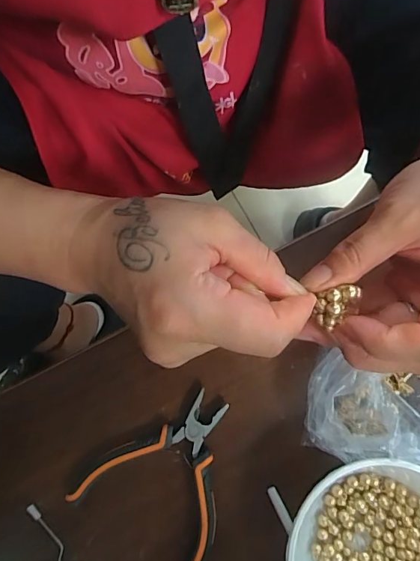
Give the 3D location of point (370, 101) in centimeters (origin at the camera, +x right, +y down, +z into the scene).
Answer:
(15.3, -17.1, 40.5)

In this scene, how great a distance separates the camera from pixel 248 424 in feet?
0.972

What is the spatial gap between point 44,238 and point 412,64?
343 millimetres

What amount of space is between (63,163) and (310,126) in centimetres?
24.1

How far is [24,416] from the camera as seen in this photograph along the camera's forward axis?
30.4 cm

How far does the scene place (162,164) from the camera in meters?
0.438

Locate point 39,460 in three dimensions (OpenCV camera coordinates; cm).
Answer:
(-11.9, 12.5, 29.9)

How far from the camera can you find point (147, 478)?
0.290 metres

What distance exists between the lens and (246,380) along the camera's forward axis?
11.87 inches

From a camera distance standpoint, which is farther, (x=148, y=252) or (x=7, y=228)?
(x=7, y=228)

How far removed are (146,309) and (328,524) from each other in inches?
8.00

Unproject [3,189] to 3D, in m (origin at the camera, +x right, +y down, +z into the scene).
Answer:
(-0.101, -0.045, 0.211)

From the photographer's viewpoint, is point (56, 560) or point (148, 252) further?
point (56, 560)

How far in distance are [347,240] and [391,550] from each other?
205 millimetres

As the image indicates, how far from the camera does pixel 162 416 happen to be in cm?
29.8

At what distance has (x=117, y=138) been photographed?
1.279 feet

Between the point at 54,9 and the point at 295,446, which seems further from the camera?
the point at 295,446

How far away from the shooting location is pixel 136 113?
40.0cm

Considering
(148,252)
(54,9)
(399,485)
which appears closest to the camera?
(148,252)

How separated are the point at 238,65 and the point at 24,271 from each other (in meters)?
0.269

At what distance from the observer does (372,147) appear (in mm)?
454

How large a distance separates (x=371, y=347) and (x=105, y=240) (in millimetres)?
132

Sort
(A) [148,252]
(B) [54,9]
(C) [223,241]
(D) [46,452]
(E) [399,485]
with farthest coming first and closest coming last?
1. (D) [46,452]
2. (E) [399,485]
3. (B) [54,9]
4. (C) [223,241]
5. (A) [148,252]
